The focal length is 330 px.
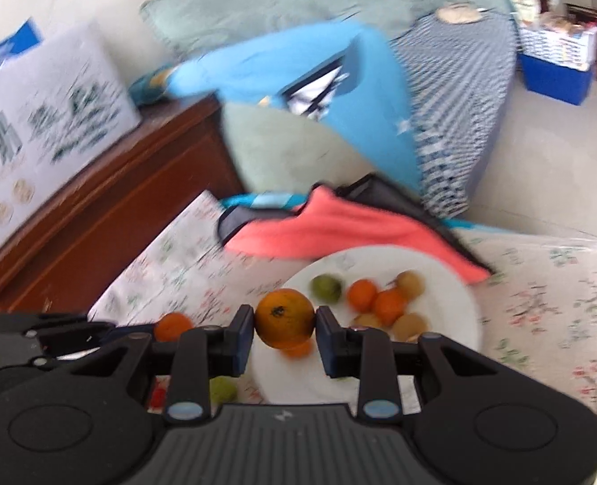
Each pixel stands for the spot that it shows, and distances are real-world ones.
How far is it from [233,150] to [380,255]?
338 mm

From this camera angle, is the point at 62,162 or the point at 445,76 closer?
the point at 62,162

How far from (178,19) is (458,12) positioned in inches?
47.09

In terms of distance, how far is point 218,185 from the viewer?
54.7 centimetres

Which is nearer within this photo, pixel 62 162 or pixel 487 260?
pixel 487 260

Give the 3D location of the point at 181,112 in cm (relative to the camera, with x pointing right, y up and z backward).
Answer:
(-17.0, 19.0, -43.8)

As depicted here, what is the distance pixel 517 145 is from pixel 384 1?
2.468 feet

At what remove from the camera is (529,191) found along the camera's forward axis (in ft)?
2.634

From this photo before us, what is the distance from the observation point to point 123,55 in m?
0.649

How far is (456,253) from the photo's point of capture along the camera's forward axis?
0.305 metres

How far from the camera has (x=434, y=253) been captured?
0.320 metres

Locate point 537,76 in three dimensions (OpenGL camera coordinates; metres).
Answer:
(1.172, 0.786, -1.145)

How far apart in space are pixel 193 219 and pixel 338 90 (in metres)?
0.282

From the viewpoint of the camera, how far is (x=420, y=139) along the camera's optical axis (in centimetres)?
41.8

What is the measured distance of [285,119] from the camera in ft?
1.417

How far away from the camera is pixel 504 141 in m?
1.024

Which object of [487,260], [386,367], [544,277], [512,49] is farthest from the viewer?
[512,49]
